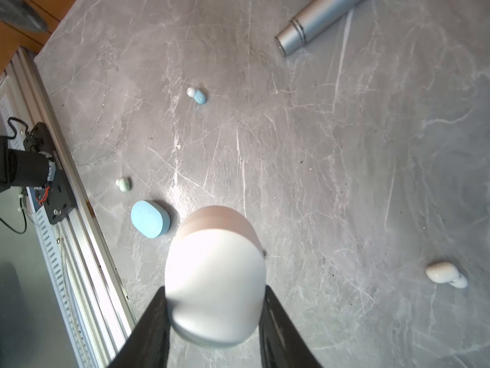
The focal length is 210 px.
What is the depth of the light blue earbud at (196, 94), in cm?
27.7
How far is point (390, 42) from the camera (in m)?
0.222
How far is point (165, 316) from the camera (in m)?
0.080
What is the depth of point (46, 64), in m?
0.448
